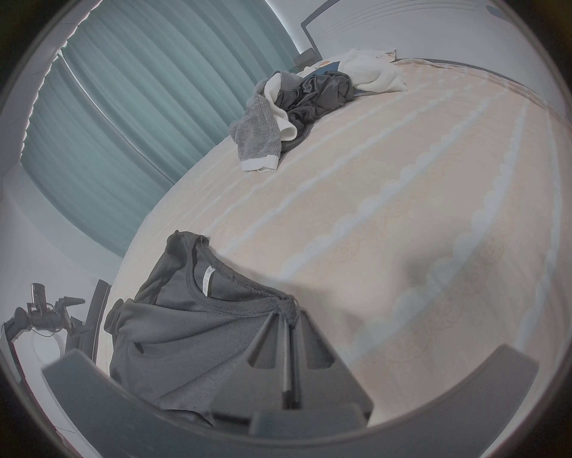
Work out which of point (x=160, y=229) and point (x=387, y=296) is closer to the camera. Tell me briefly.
Should be point (x=387, y=296).
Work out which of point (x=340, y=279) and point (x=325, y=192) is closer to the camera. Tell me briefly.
Should be point (x=340, y=279).
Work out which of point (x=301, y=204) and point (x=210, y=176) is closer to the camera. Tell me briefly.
Should be point (x=301, y=204).
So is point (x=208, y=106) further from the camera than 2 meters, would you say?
nope
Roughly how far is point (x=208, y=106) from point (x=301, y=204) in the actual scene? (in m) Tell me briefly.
Estimated: 1.52 meters.
